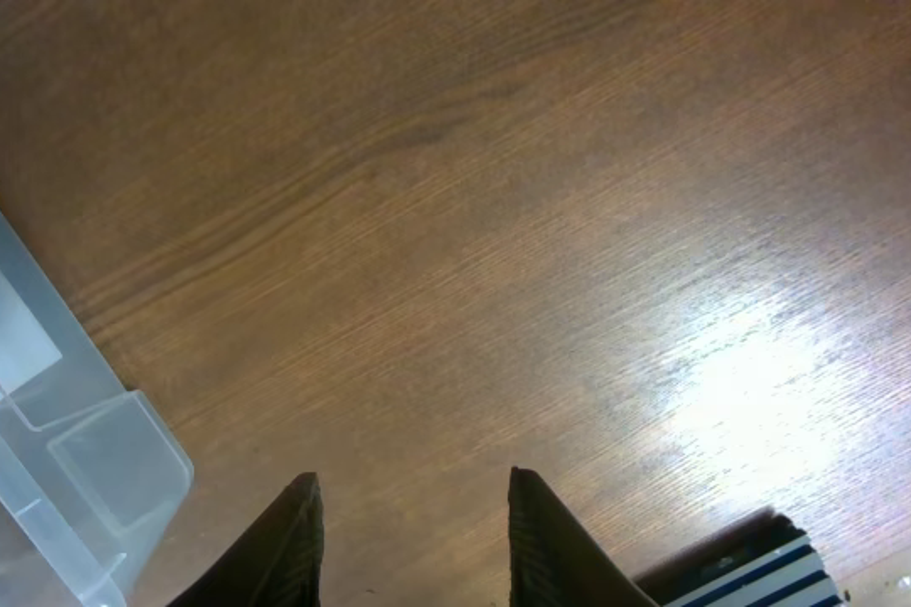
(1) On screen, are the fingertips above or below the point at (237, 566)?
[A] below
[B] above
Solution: B
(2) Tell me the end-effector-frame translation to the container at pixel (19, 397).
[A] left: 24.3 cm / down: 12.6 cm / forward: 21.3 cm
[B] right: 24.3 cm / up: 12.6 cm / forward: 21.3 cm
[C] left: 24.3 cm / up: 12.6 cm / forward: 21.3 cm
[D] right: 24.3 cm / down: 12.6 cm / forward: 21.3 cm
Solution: A
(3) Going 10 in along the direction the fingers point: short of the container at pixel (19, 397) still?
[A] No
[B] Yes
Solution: A
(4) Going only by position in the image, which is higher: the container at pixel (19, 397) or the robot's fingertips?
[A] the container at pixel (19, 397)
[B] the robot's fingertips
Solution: A
